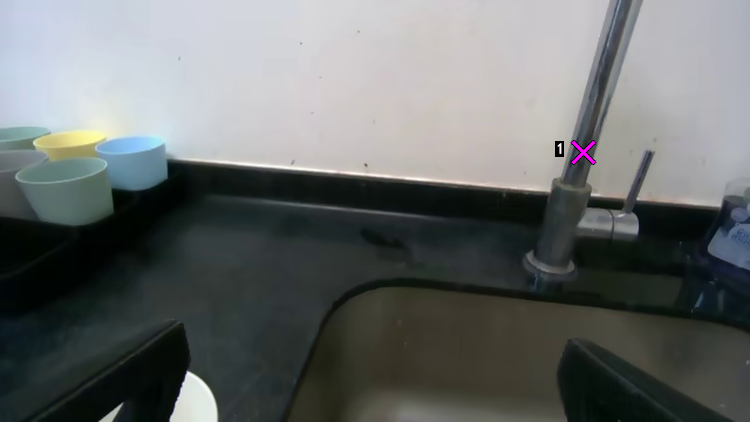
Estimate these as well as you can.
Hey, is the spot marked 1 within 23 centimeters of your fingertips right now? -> No.
